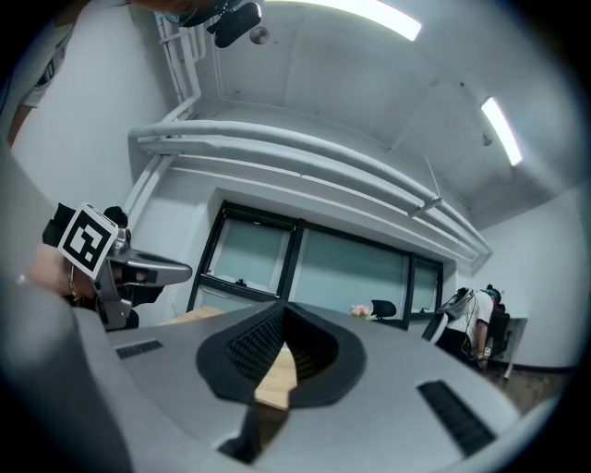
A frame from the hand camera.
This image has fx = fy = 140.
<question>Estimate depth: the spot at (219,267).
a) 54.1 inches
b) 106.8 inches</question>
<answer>a) 54.1 inches</answer>
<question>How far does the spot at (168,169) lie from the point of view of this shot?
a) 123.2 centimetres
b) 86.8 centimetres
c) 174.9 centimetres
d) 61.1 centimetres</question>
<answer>a) 123.2 centimetres</answer>
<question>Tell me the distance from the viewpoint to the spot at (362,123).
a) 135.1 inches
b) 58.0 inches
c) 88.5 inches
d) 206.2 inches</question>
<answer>b) 58.0 inches</answer>
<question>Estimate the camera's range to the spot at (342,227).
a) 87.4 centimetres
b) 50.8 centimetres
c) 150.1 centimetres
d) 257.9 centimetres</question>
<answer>c) 150.1 centimetres</answer>
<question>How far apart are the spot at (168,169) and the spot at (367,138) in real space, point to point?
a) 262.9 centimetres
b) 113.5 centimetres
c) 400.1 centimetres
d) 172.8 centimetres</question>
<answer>a) 262.9 centimetres</answer>
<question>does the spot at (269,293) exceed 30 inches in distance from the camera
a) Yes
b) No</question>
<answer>a) Yes</answer>
